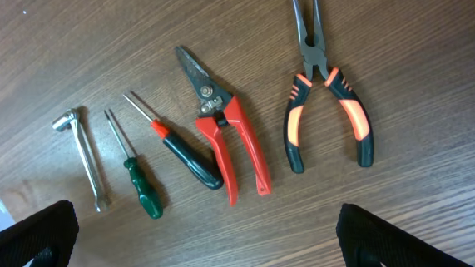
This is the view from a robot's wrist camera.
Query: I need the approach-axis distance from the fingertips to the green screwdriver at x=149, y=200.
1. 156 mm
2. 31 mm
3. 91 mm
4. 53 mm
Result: 1. 156 mm
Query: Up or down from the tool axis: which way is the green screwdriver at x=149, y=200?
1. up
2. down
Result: 2. down
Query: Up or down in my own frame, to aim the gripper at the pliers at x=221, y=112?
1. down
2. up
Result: 1. down
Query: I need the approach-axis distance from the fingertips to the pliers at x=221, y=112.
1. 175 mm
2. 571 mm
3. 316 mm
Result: 1. 175 mm
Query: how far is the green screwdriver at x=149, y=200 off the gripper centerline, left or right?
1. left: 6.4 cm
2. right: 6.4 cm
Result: 1. left: 6.4 cm
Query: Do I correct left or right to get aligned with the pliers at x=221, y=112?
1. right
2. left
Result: 1. right
